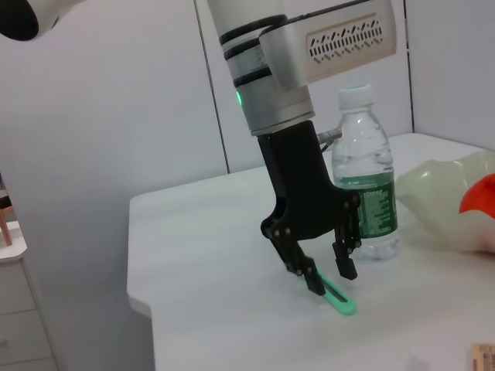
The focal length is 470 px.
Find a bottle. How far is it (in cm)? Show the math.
Pixel: (361, 154)
Opposite edges: (356, 87), (370, 260)
Span in pixels = sqrt((370 - 356)^2 + (260 - 87)^2) = 174 px
Physical span ≈ 17.5 cm
Depth = focal length * physical span / span in pixels = 470 * 17.5 / 174 = 47.3 cm
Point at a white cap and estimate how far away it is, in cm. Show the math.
Pixel: (354, 97)
Opposite edges: (340, 99), (372, 95)
Span in pixels = sqrt((372 - 340)^2 + (99 - 95)^2) = 32 px
Physical span ≈ 3.0 cm
Depth = focal length * physical span / span in pixels = 470 * 3.0 / 32 = 44.1 cm
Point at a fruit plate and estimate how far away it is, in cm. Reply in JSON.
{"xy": [431, 189], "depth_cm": 56.8}
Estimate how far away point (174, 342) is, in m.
0.405
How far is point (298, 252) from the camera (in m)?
0.376
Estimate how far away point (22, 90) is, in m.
0.809
